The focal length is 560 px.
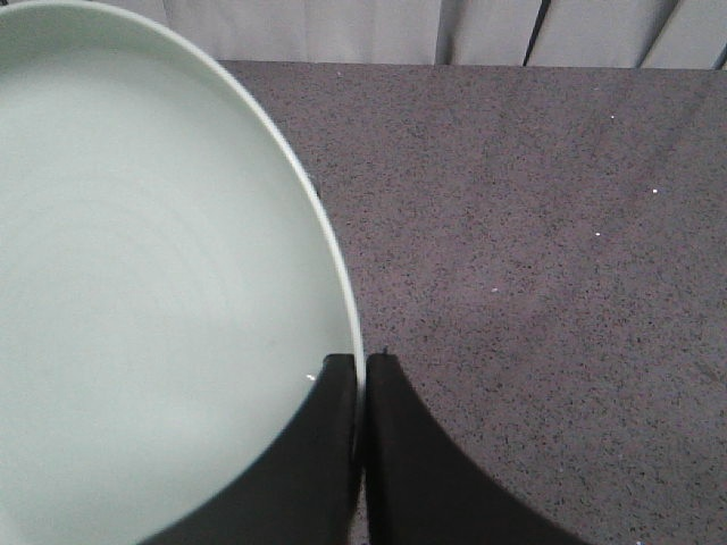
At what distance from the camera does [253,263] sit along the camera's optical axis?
0.495ft

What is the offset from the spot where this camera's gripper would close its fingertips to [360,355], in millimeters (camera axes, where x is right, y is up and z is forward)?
(-1, 10, -7)

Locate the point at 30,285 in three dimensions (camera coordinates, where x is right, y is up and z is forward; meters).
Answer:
(-0.096, -0.009, 0.163)

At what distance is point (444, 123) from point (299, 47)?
0.18 m

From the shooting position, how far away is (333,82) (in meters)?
0.62

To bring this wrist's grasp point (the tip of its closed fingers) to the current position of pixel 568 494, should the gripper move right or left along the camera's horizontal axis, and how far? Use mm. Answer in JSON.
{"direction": "right", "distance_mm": 133}

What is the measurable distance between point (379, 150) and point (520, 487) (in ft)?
1.08

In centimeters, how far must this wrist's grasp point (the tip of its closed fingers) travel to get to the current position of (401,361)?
30.6

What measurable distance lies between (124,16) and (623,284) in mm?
450

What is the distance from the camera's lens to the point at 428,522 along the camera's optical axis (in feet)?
0.20

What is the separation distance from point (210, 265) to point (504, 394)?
310 millimetres

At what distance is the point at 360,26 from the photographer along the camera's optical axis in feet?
2.01

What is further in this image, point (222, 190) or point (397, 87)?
point (397, 87)

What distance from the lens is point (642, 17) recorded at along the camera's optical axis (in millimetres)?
626

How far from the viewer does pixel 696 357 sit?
440mm

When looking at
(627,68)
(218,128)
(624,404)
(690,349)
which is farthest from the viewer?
(627,68)

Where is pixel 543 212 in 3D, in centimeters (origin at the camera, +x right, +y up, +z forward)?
(16.7, 4.0, 52.3)

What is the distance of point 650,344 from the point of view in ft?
1.46

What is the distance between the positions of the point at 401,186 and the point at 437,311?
139 mm

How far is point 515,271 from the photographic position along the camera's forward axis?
1.572 feet

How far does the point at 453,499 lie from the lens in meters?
0.07

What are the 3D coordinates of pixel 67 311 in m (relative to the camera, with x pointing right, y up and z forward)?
(-0.085, -0.016, 0.163)

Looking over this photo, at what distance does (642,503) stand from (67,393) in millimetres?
358

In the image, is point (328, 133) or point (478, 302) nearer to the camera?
point (478, 302)

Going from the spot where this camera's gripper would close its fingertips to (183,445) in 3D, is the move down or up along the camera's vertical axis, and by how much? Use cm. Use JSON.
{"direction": "down", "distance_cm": 2.3}

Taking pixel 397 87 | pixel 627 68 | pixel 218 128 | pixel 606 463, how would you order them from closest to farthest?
pixel 218 128 < pixel 606 463 < pixel 397 87 < pixel 627 68

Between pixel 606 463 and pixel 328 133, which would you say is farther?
pixel 328 133
